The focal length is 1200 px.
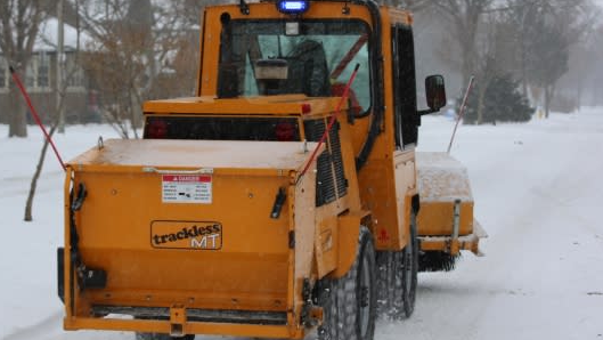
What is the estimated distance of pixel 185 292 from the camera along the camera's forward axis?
721cm

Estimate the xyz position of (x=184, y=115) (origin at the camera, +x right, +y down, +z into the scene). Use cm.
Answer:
(-77, -36, 790)

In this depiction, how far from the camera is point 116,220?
7105 millimetres

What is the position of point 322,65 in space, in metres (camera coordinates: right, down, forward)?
(0.16, -0.81, 9.27)

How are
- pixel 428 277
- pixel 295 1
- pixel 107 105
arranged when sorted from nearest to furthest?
pixel 295 1 < pixel 428 277 < pixel 107 105

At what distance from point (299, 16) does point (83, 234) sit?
118 inches

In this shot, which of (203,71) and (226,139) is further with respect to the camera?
(203,71)

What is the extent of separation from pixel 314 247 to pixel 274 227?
41cm

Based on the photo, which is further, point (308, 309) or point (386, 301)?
point (386, 301)

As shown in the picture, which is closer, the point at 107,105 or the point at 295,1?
the point at 295,1

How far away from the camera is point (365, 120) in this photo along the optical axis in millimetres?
8999

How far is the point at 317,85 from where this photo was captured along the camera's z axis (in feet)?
30.5

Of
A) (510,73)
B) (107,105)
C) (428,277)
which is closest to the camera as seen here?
(428,277)

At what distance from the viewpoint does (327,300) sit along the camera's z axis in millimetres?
7784

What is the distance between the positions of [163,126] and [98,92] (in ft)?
55.1

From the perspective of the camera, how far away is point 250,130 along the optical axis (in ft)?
25.4

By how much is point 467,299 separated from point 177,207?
505cm

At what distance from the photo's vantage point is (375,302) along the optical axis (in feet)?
28.6

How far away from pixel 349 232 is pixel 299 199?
105 cm

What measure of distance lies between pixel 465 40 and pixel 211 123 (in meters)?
50.0

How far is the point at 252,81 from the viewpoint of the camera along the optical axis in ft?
31.6

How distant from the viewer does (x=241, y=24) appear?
376 inches

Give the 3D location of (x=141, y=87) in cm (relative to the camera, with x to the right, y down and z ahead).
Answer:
(-324, -168, 2428)
